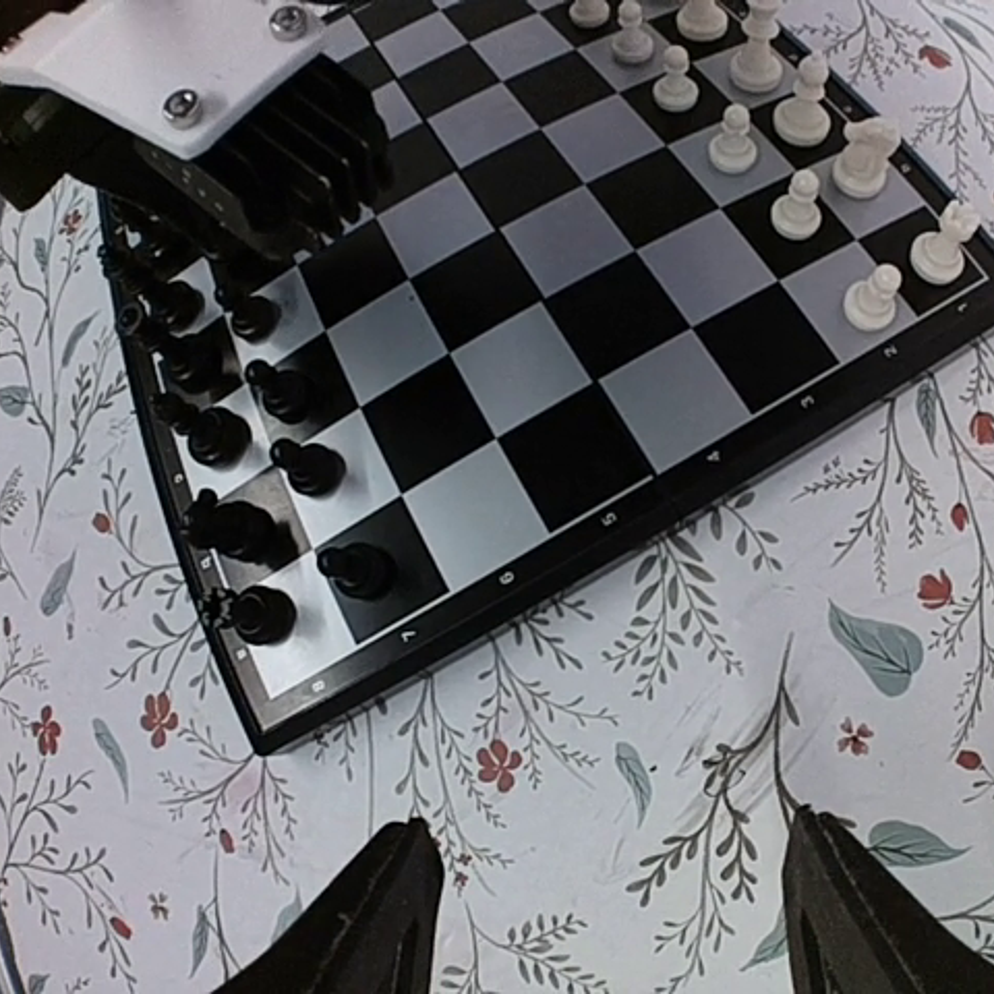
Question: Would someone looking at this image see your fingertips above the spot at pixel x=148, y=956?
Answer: Yes.

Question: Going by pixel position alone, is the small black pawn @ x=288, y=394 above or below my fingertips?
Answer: In the image, the small black pawn @ x=288, y=394 is above the fingertips.

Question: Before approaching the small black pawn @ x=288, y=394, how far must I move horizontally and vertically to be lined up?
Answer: 0.094m left and 0.029m up should do it.

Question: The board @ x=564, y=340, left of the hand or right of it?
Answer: Looks like left.

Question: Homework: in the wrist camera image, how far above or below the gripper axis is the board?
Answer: Nudge it 0.041m up.

